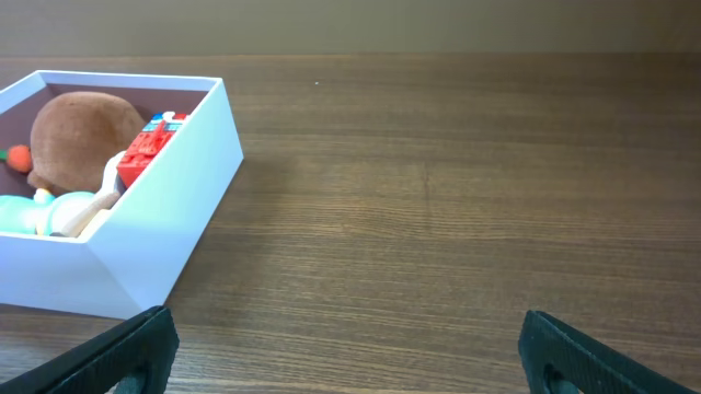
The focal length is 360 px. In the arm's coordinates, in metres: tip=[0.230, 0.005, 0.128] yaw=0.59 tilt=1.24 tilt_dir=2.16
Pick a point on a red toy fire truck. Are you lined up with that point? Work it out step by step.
Red toy fire truck: at (157, 132)
Where the gripper would land if lowered vertically: below the picture
Offset right in the picture: about -0.161 m
Offset up in the picture: about 0.203 m
Picture right, in the arm's axes = (cos(yaw), sin(yaw)) = (cos(0.59), sin(0.59)) = (0.831, 0.556)
Picture up, in the arm's axes = (-sin(yaw), cos(yaw)) = (-0.556, 0.831)
Move = offset right * picture right + offset up * picture up = -0.161 * (0.831, 0.556) + 0.203 * (-0.556, 0.831) = (-0.247, 0.079) m
Goal = tip + move = (0.230, 0.005) + (-0.247, 0.079) = (-0.017, 0.084) m
Distance to move = sqrt((-0.247)^2 + 0.079^2) = 0.259 m
Lined up (within 0.02 m)? 0.259 >= 0.02, so no
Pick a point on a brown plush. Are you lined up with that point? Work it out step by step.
Brown plush: at (89, 124)
Where the gripper would land if lowered vertically: below the picture
Offset right in the picture: about -0.216 m
Offset up in the picture: about 0.205 m
Picture right, in the arm's axes = (cos(yaw), sin(yaw)) = (cos(0.59), sin(0.59)) = (0.831, 0.556)
Picture up, in the arm's axes = (-sin(yaw), cos(yaw)) = (-0.556, 0.831)
Move = offset right * picture right + offset up * picture up = -0.216 * (0.831, 0.556) + 0.205 * (-0.556, 0.831) = (-0.293, 0.050) m
Goal = tip + move = (0.230, 0.005) + (-0.293, 0.050) = (-0.063, 0.055) m
Distance to move = sqrt((-0.293)^2 + 0.050^2) = 0.297 m
Lined up (within 0.02 m)? 0.297 >= 0.02, so no
